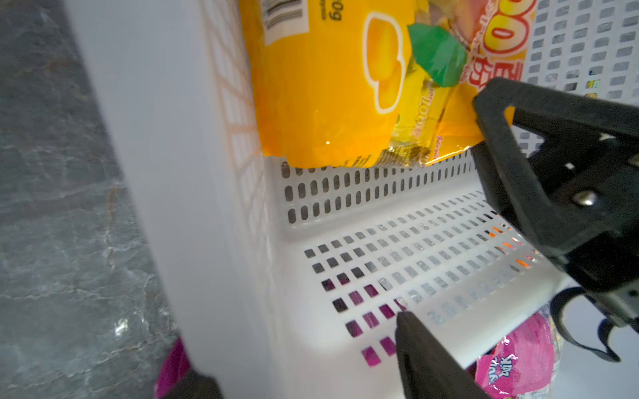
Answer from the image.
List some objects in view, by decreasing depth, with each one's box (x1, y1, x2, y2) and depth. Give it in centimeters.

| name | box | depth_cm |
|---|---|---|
| pink snack bag | [475, 313, 554, 399] | 35.1 |
| yellow snack bag | [240, 0, 532, 168] | 9.0 |

